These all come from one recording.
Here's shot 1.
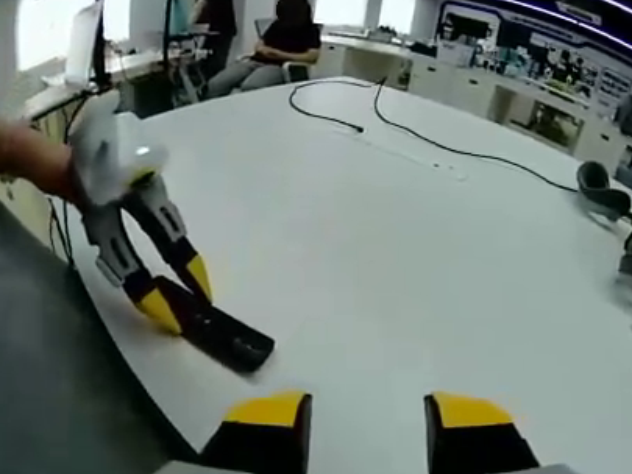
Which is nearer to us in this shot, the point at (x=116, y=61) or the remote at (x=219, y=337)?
remote at (x=219, y=337)
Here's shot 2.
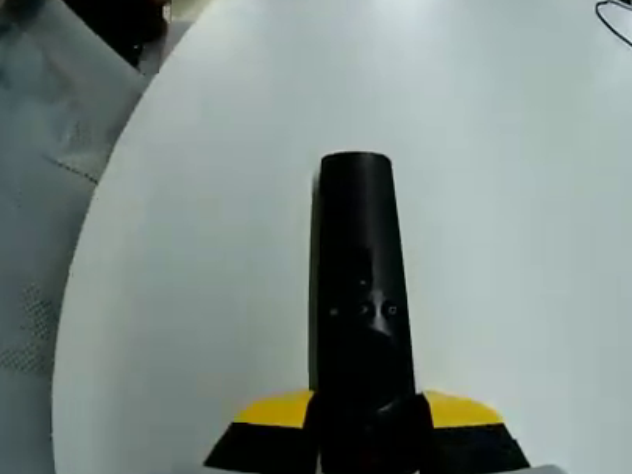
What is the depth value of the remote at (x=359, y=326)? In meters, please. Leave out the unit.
0.12
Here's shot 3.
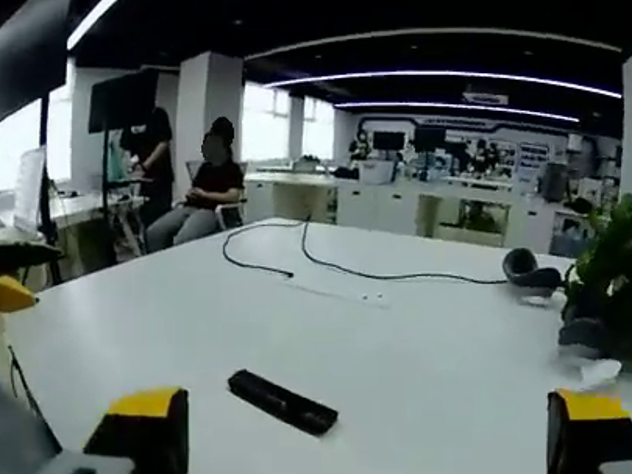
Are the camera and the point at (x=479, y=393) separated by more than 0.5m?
no
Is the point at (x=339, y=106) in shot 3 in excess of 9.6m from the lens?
no
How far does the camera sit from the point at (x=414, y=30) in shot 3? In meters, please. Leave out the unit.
3.20
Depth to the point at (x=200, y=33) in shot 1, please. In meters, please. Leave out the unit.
1.66
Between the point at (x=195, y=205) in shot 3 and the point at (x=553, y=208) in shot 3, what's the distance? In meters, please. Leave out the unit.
2.81
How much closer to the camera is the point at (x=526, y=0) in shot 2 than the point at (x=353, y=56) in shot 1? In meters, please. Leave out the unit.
2.66
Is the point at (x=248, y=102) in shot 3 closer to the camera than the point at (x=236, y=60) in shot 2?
no
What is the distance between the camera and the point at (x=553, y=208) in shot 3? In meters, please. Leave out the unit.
2.11
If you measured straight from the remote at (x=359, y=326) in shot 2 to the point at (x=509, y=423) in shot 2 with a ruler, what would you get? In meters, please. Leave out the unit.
0.08
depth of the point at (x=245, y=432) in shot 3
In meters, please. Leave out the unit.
0.32
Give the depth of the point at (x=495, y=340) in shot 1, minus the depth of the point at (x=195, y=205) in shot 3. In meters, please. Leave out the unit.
-2.12
